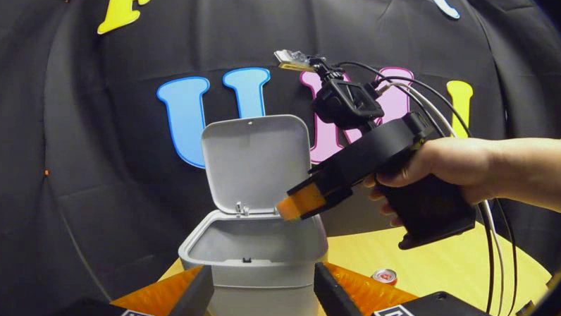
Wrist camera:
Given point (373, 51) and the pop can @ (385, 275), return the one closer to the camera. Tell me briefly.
the pop can @ (385, 275)
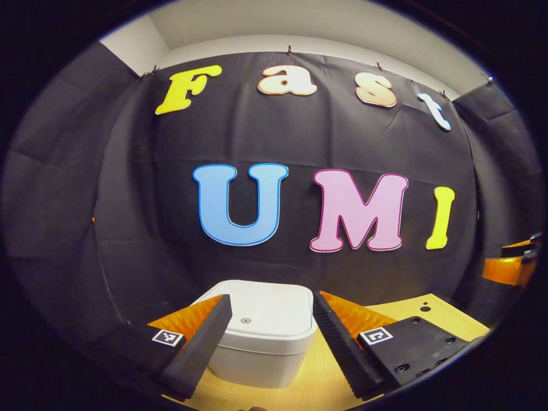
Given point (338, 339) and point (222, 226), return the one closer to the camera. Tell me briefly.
point (338, 339)
